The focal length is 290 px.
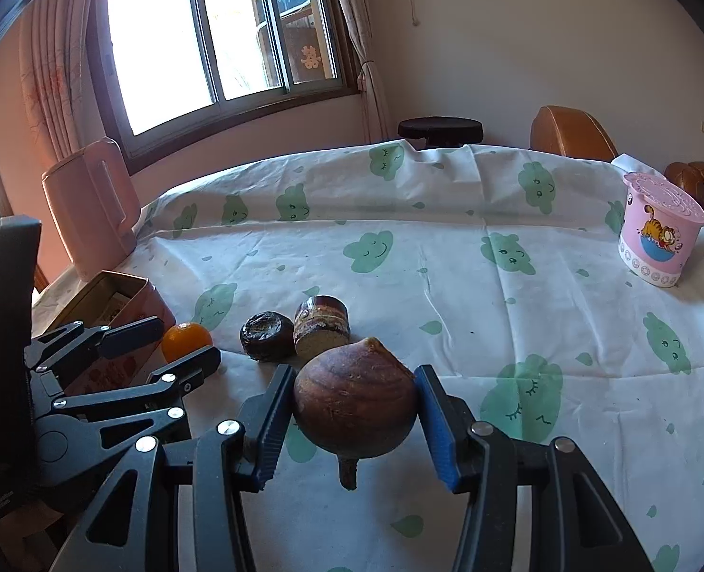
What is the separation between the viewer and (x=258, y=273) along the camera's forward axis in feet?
0.865

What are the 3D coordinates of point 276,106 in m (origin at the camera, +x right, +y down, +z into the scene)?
(-0.428, -1.022, 1.395)

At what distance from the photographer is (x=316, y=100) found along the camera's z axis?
1629mm

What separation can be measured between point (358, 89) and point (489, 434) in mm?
2422

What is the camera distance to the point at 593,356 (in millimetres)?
136

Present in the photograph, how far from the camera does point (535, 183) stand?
258mm

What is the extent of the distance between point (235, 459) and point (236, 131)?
154.2cm

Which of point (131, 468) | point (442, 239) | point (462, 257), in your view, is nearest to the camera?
point (131, 468)

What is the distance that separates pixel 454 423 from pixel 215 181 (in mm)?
439

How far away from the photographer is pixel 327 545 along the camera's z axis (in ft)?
0.299

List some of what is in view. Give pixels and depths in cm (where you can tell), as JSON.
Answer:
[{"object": "pink cup", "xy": [658, 230]}, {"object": "pink kettle", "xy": [93, 205]}, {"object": "white cloth", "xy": [444, 253], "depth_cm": 24.4}]

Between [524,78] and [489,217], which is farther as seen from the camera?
[524,78]

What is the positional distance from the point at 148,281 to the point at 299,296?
0.441 feet

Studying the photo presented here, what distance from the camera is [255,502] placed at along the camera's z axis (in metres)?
0.110

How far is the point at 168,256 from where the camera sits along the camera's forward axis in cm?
33.0

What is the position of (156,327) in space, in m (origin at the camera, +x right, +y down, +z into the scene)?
(-0.140, 0.028, 0.174)

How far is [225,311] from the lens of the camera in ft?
0.739

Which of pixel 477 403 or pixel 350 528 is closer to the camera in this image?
pixel 350 528
